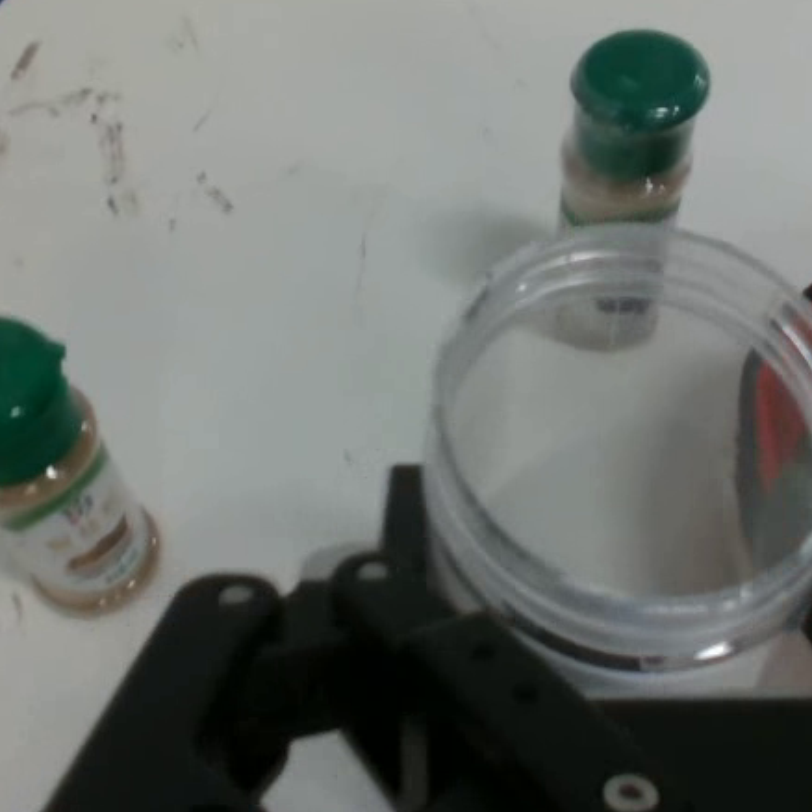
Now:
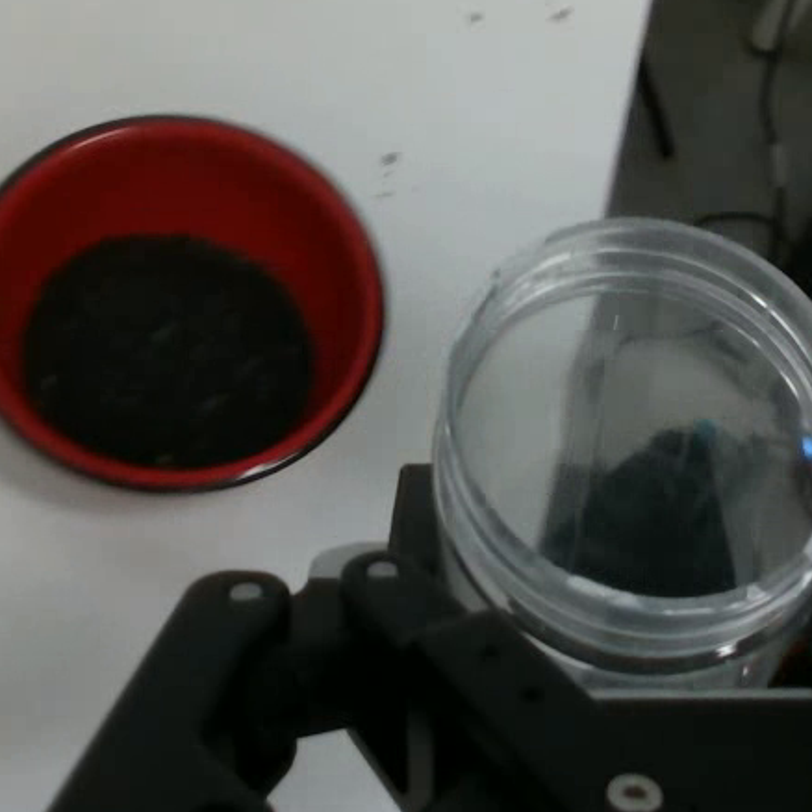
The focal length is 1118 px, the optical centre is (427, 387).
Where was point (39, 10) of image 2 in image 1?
[719, 137]
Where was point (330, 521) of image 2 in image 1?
out of view
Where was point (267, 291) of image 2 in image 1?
out of view
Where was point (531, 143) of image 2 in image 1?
out of view
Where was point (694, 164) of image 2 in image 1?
out of view
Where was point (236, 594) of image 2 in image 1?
on the gripper
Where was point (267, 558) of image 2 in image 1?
out of view
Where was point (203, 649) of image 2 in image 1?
on the gripper
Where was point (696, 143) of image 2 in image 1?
out of view
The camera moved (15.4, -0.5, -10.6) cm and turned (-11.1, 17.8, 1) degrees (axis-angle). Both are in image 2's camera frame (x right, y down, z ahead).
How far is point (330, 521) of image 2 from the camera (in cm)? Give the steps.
Same point in image 1: out of view, so can't triangulate
Depth by eye: about 45.1 cm
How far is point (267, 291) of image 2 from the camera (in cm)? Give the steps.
Same point in image 1: out of view, so can't triangulate
Depth by eye: about 46.1 cm
